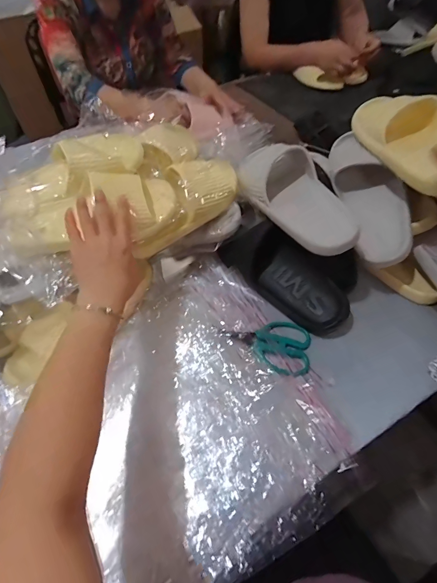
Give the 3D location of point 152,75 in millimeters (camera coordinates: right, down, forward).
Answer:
(-232, -756, 1033)

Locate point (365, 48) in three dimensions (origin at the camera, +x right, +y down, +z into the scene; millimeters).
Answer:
(480, -794, 986)

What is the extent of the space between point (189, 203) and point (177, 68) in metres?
0.794

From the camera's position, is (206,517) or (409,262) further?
(409,262)

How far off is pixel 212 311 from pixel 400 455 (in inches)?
43.64

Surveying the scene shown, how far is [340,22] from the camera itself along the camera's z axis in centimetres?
118.1

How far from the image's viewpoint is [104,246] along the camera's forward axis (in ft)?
1.254

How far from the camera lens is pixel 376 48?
3.195 feet

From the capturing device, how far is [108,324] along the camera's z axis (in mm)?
327

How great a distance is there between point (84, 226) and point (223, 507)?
37.1cm

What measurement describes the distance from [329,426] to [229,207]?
1.191 feet

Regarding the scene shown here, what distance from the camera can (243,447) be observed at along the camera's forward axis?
40.8 cm

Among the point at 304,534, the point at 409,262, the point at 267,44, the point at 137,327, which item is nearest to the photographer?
the point at 304,534

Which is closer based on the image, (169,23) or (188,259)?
(188,259)

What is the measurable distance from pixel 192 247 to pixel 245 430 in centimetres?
29.3

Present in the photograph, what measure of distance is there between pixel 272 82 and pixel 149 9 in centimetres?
45.7

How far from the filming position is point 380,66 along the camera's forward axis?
97.0 cm

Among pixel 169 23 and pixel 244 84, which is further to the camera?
pixel 244 84

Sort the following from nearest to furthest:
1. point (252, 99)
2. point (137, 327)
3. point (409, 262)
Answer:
point (137, 327), point (409, 262), point (252, 99)

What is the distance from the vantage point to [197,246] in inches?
20.96

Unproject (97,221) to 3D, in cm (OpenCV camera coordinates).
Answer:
(-15.8, -9.2, 39.4)

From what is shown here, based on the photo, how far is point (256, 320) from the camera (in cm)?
51.6

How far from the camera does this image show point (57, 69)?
79.7 cm
